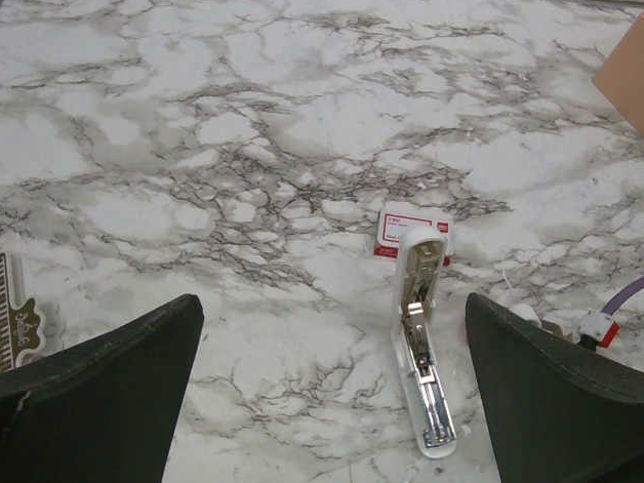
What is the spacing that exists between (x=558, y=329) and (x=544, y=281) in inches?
1.89

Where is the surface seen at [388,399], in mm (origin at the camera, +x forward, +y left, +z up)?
(341, -52, -123)

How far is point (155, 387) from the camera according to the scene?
115mm

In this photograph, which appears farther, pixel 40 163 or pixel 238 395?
pixel 40 163

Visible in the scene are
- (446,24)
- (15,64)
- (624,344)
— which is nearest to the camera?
(624,344)

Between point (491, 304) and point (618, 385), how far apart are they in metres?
0.06

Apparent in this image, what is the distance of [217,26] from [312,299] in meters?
0.34

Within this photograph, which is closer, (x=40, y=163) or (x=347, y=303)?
(x=347, y=303)

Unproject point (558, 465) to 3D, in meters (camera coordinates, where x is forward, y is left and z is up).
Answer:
(0.081, -0.045, -0.043)

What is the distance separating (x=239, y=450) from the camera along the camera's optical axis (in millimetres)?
324

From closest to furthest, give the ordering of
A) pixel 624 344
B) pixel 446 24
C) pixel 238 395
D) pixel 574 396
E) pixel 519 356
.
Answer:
pixel 574 396
pixel 519 356
pixel 238 395
pixel 624 344
pixel 446 24

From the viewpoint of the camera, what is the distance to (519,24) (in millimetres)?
541

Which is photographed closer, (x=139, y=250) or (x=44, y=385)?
(x=44, y=385)

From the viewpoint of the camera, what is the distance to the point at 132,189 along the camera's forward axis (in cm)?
41.8

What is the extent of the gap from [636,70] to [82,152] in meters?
0.57

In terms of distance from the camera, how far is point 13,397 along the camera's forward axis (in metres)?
0.07

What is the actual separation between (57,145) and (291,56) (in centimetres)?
25.2

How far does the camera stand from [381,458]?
32.3 centimetres

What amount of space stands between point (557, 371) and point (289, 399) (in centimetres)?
28.5

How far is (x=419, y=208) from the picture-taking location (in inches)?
16.46

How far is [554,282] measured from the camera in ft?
1.27

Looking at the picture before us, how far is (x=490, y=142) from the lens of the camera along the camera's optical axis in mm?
457

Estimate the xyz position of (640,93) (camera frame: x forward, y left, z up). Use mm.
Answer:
(451, -342, 159)
